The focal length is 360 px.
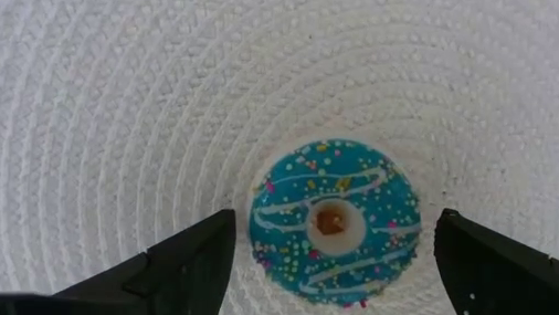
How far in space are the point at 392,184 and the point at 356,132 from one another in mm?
24

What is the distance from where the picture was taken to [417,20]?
104 millimetres

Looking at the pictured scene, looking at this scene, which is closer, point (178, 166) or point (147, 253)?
point (147, 253)

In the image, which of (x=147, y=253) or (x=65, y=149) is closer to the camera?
(x=147, y=253)

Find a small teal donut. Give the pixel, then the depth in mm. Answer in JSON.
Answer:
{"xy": [335, 234], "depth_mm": 90}

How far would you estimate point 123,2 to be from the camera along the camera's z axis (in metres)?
0.101

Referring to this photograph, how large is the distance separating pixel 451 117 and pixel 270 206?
0.208ft

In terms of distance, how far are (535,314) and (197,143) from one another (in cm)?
9.0

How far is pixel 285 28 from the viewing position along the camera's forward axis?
0.103 metres

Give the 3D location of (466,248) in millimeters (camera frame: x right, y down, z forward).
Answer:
(46, 22, 84)

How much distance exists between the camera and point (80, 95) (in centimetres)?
10.3

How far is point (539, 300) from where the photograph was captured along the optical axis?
0.061 m

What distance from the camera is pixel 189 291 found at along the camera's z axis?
7.5 cm

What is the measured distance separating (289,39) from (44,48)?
67mm

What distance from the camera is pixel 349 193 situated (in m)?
0.089

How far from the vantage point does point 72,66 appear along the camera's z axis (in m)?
0.102

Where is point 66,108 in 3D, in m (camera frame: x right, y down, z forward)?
(-0.059, -0.013, 0.103)
